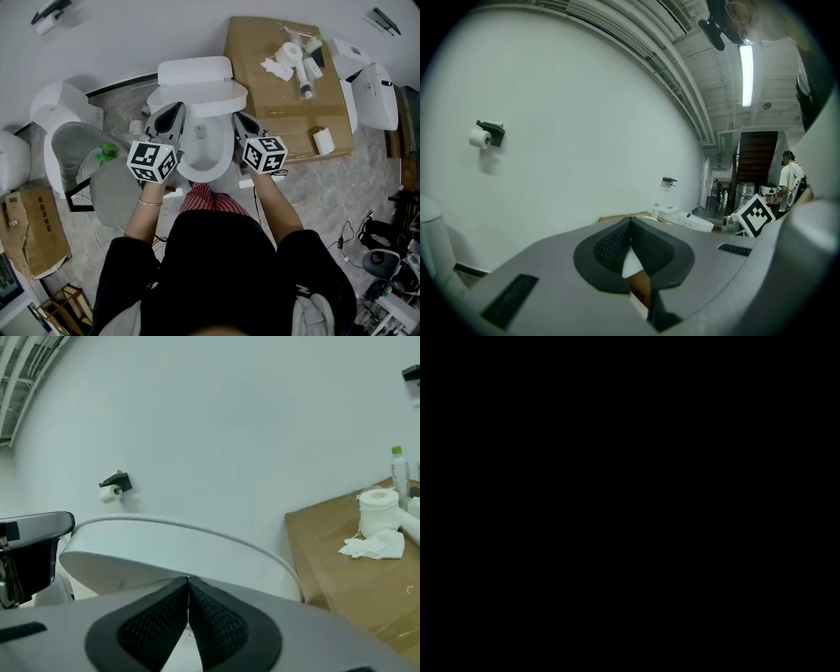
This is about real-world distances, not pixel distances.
### Measure point (125, 441) to point (209, 483), straight line.
distance from point (125, 441) to point (209, 483) is roughly 53.1 cm

### Measure point (272, 445) to point (39, 502), straight line.
distance from point (272, 445) to point (39, 502) is roughly 231.6 cm

### Measure point (279, 444) to point (295, 557), straight line.
distance from point (279, 444) to point (295, 557) is roughly 43.9 cm

### How much more remote from the camera is point (39, 502) than point (272, 445)?
Point (39, 502) sits deeper in the scene than point (272, 445), by 63.5 cm.

### Tell me how far into the scene point (125, 441) sits, measured from the camera.
The estimated depth of point (125, 441) from the camera is 77.3 cm.

### 40 cm: is point (279, 444) farther than that from the camera? Answer yes or no.
yes

